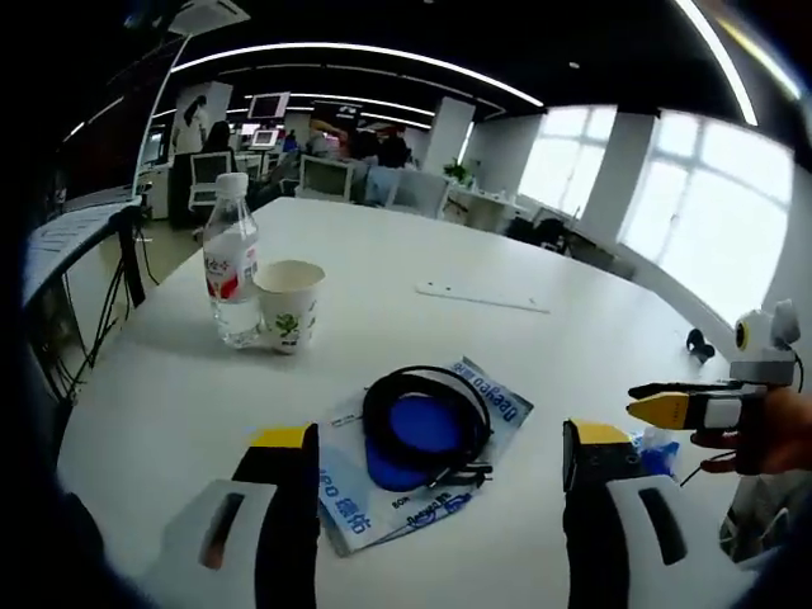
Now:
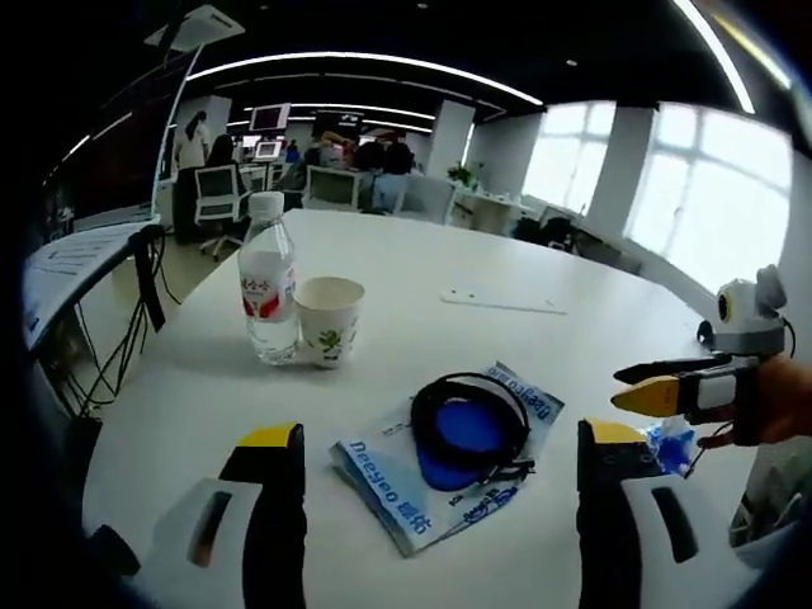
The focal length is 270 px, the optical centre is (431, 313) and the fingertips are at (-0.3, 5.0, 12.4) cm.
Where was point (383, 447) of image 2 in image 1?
[331, 438]
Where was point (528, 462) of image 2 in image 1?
[485, 467]
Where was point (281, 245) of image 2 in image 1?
[242, 225]
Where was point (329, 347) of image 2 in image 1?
[286, 331]
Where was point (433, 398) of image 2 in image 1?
[388, 391]
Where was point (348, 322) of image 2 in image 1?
[305, 307]
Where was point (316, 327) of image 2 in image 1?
[273, 311]
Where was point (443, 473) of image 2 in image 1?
[393, 472]
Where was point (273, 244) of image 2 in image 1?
[235, 224]
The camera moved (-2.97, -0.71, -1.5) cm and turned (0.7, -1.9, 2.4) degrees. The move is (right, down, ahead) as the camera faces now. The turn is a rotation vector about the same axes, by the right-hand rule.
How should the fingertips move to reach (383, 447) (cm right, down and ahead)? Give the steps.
Same point in image 1: (331, 438)
Lens distortion: too large to triangulate
Estimated depth ~ 20.5 cm
Right of the camera ~ -4.1 cm
Down from the camera ~ 11.3 cm
Offset = (right, down, depth) - fingertips = (-4.1, 11.3, 20.5) - (-0.3, 5.0, 12.4) = (-3.8, 6.3, 8.1) cm
Between the fingers? no
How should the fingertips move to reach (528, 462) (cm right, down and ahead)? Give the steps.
Same point in image 1: (485, 467)
Lens distortion: too large to triangulate
Estimated depth ~ 20.0 cm
Right of the camera ~ 8.5 cm
Down from the camera ~ 13.1 cm
Offset = (right, down, depth) - fingertips = (8.5, 13.1, 20.0) - (-0.3, 5.0, 12.4) = (8.8, 8.1, 7.6) cm
Between the fingers? no
